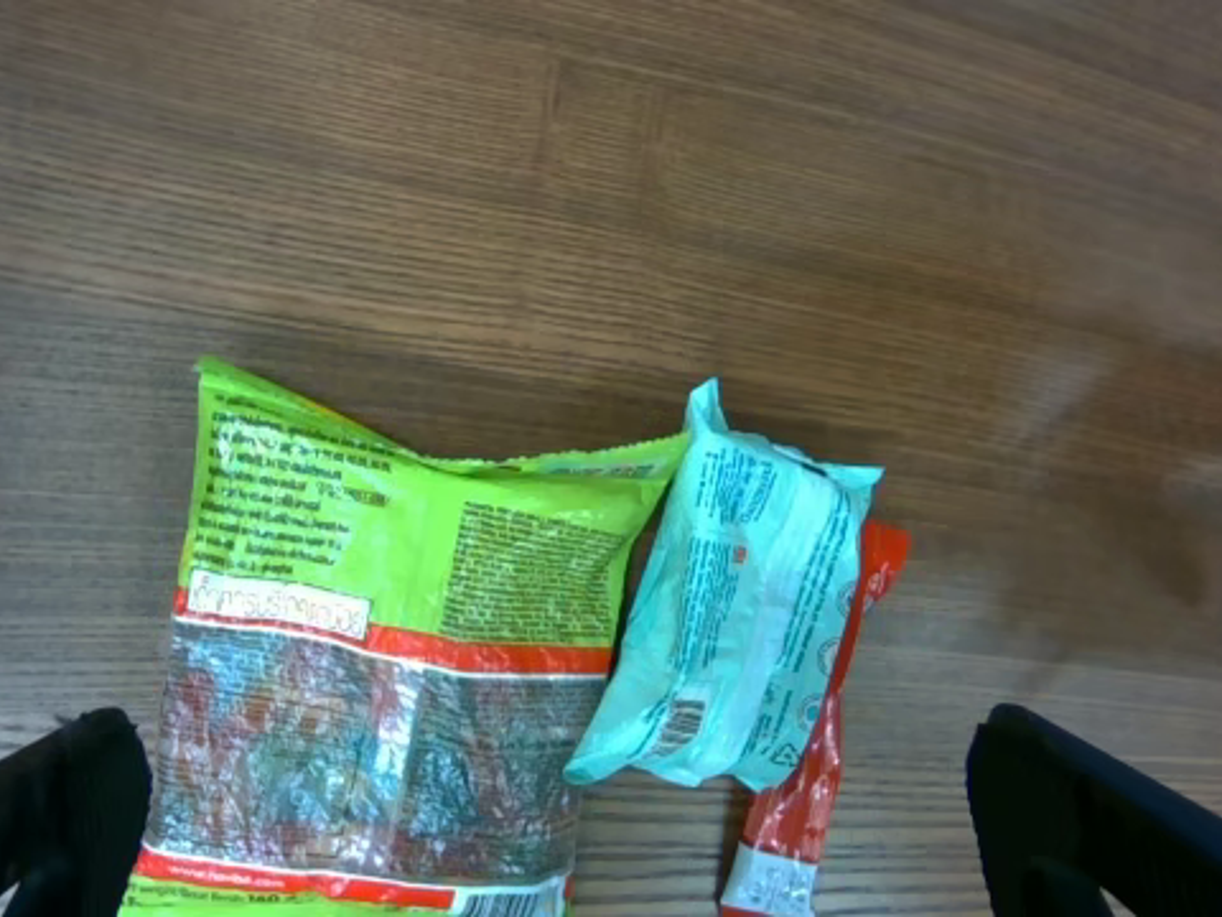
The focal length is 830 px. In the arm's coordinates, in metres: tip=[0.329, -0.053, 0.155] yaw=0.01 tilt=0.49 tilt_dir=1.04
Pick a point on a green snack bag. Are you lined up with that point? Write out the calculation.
Green snack bag: at (398, 587)
Where the gripper would land: (425, 564)
Gap right in the picture ≈ -0.007 m
Gap up in the picture ≈ -0.007 m
Picture right, in the arm's axes = (cos(yaw), sin(yaw)) = (cos(0.01), sin(0.01)) = (1.000, 0.010)
Picture up, in the arm's axes = (-sin(yaw), cos(yaw)) = (-0.010, 1.000)
Move = gap right * picture right + gap up * picture up = -0.007 * (1.000, 0.010) + (-0.007) * (-0.010, 1.000) = (-0.007, -0.007) m
Target = tip + move = (0.329, -0.053) + (-0.007, -0.007) = (0.322, -0.060) m
Length of the move = sqrt((-0.007)^2 + (-0.007)^2) = 0.010 m
Lined up (within 0.02 m)? 0.010 < 0.02, so yes
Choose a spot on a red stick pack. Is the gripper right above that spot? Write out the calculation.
Red stick pack: at (790, 816)
Where the gripper would land: (425, 564)
Gap right in the picture ≈ 0.126 m
Gap up in the picture ≈ -0.094 m
Picture right, in the arm's axes = (cos(yaw), sin(yaw)) = (cos(0.01), sin(0.01)) = (1.000, 0.010)
Picture up, in the arm's axes = (-sin(yaw), cos(yaw)) = (-0.010, 1.000)
Move = gap right * picture right + gap up * picture up = 0.126 * (1.000, 0.010) + (-0.094) * (-0.010, 1.000) = (0.127, -0.093) m
Target = tip + move = (0.329, -0.053) + (0.127, -0.093) = (0.456, -0.146) m
Length of the move = sqrt(0.127^2 + (-0.093)^2) = 0.157 m
Lined up (within 0.02 m)? 0.157 >= 0.02, so no
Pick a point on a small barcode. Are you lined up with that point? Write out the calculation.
Small barcode: at (681, 724)
Where the gripper would land: (425, 564)
Gap right in the picture ≈ 0.075 m
Gap up in the picture ≈ -0.050 m
Picture right, in the arm's axes = (cos(yaw), sin(yaw)) = (cos(0.01), sin(0.01)) = (1.000, 0.010)
Picture up, in the arm's axes = (-sin(yaw), cos(yaw)) = (-0.010, 1.000)
Move = gap right * picture right + gap up * picture up = 0.075 * (1.000, 0.010) + (-0.050) * (-0.010, 1.000) = (0.075, -0.049) m
Target = tip + move = (0.329, -0.053) + (0.075, -0.049) = (0.404, -0.102) m
Length of the move = sqrt(0.075^2 + (-0.049)^2) = 0.090 m
Lined up (within 0.02 m)? 0.090 >= 0.02, so no
